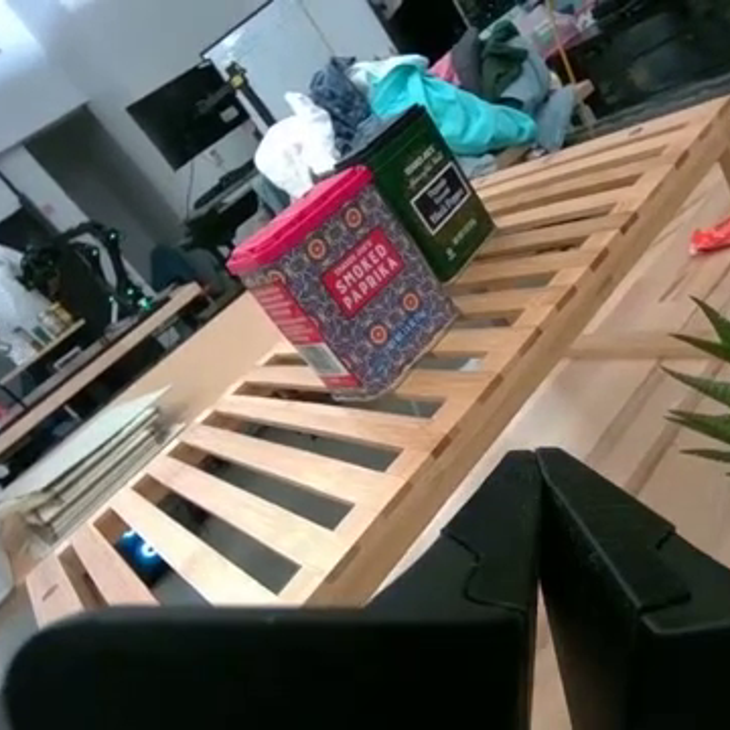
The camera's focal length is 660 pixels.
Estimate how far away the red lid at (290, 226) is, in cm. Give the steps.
Real size ≈ 7.2 cm
Endpoints: (232, 272), (364, 168)
Size in pixels = sqrt((364 - 232)^2 + (272 - 168)^2) = 168 px
Depth = focal length * real size / size in pixels = 660 * 7.2 / 168 = 28.3 cm
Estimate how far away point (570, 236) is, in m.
0.321
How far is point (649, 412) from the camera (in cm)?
46.3
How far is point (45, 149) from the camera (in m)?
4.099
